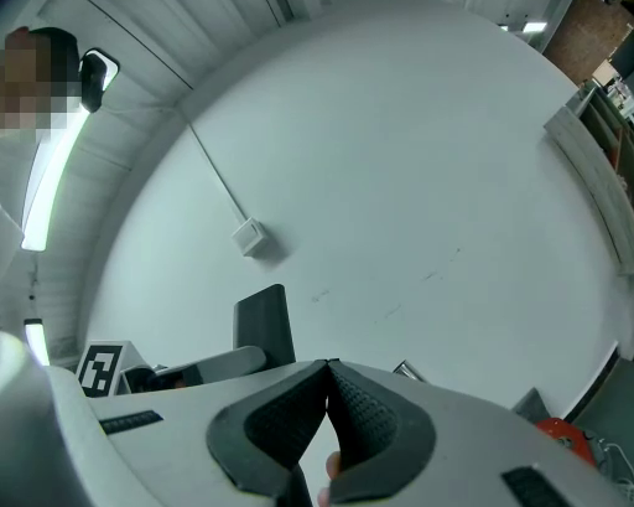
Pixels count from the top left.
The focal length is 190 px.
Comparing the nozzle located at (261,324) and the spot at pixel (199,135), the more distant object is the spot at pixel (199,135).
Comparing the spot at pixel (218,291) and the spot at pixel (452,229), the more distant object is the spot at pixel (218,291).
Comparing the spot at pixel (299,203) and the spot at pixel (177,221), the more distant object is the spot at pixel (177,221).
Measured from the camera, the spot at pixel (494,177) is 414 mm away.
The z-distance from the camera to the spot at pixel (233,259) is 613 mm.
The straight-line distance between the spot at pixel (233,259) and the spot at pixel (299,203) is 290 mm.
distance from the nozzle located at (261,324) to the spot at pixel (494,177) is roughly 714 mm
